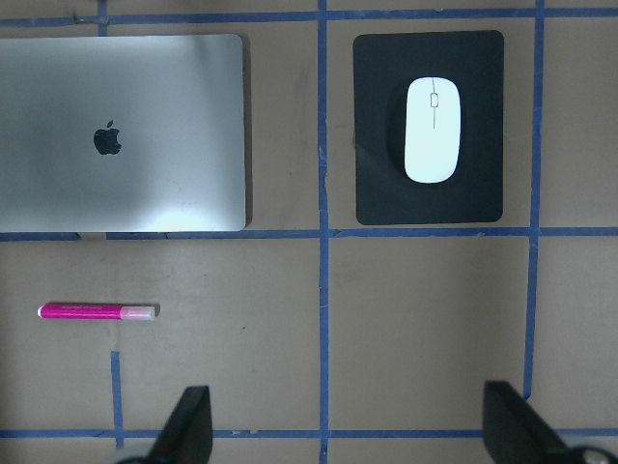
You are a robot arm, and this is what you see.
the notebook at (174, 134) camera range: 50 cm
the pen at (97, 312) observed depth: 52 cm
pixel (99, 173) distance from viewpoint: 50 cm
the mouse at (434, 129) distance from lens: 48 cm
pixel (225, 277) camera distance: 52 cm
